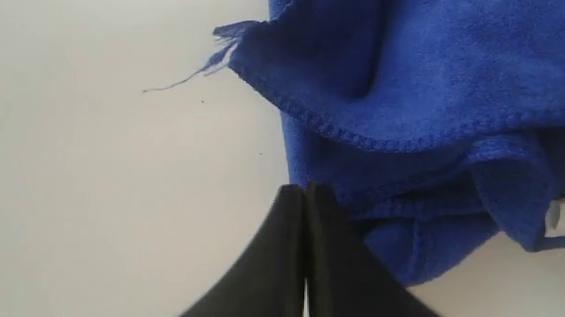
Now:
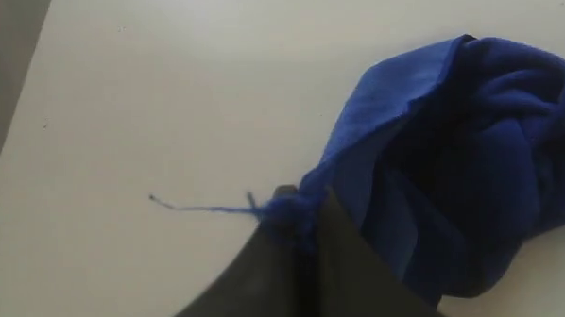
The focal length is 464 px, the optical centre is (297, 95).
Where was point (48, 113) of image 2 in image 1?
out of view
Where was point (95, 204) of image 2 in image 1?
out of view
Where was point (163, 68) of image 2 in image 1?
out of view
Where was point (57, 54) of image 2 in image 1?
out of view
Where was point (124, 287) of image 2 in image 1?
out of view
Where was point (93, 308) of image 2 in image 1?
out of view
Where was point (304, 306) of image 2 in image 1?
on the gripper
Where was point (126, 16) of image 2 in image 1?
out of view
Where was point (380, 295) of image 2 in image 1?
on the gripper
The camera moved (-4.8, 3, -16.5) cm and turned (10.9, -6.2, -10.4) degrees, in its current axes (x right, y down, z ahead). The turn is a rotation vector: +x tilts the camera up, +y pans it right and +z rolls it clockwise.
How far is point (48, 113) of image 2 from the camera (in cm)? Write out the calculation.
Match in image 1: out of view, so can't triangulate
Depth ≈ 47.4 cm
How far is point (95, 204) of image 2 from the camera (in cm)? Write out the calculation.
Match in image 1: out of view, so can't triangulate
Depth ≈ 43.8 cm
